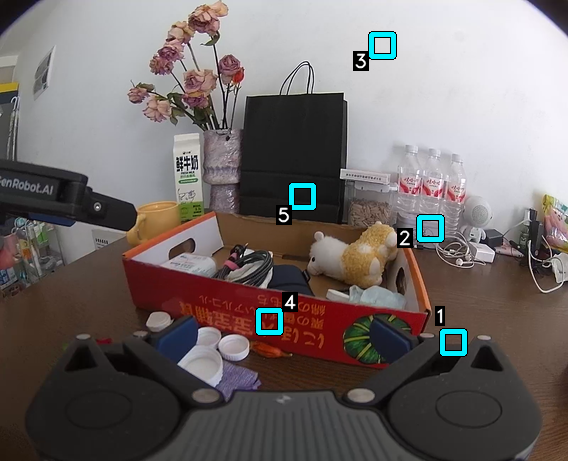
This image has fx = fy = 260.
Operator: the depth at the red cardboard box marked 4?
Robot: around 9.1 inches
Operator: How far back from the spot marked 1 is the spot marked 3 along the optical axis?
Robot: around 9.5 inches
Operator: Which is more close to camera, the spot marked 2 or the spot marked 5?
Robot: the spot marked 2
